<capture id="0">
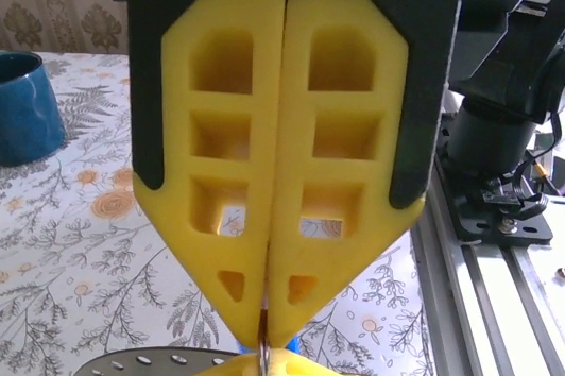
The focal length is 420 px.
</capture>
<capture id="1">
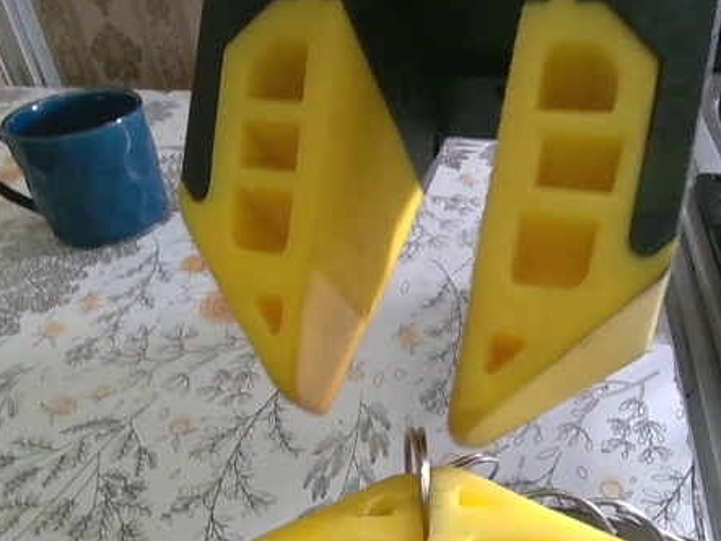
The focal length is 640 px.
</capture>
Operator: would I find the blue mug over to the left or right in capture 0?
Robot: Left
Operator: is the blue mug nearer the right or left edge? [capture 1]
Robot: Left
